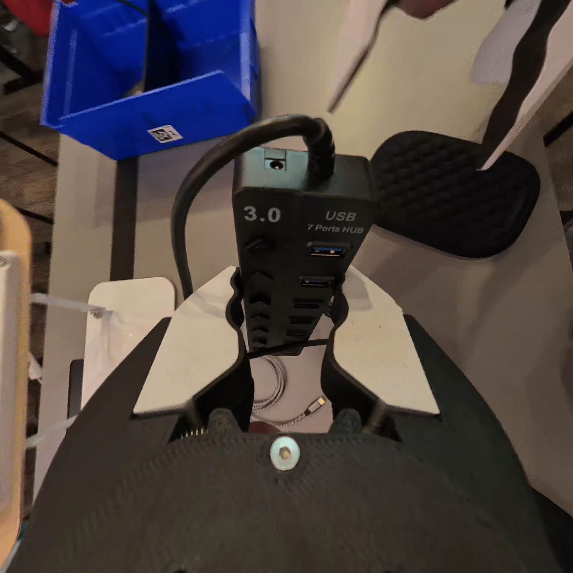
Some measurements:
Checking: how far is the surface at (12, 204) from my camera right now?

Roughly 160.1 centimeters from the viewpoint.

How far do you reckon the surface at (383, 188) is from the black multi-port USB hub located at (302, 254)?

I get 26.0 centimeters.

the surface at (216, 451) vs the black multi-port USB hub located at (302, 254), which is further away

It's the black multi-port USB hub located at (302, 254).

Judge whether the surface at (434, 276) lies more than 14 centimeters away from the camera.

Yes

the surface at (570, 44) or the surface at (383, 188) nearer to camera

Pretty sure it's the surface at (570, 44).

